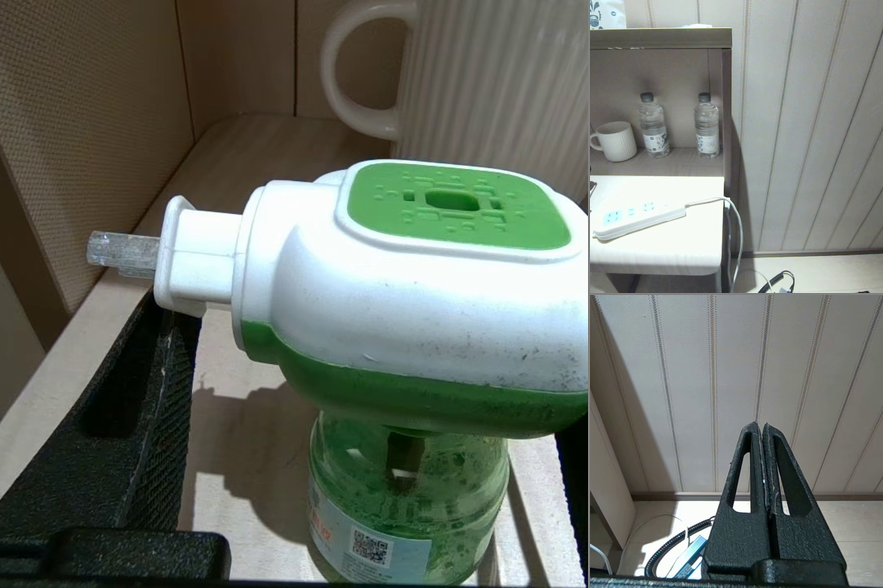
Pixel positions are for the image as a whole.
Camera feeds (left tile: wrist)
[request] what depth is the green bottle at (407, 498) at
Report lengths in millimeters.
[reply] 91 millimeters.
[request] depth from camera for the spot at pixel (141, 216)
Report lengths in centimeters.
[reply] 23 centimeters.
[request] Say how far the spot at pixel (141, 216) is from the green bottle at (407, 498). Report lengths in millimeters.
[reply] 176 millimeters.
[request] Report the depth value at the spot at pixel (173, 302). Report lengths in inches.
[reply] 3 inches.
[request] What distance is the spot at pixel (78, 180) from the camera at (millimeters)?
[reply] 182 millimeters.
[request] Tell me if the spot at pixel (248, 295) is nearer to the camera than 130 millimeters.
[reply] Yes.
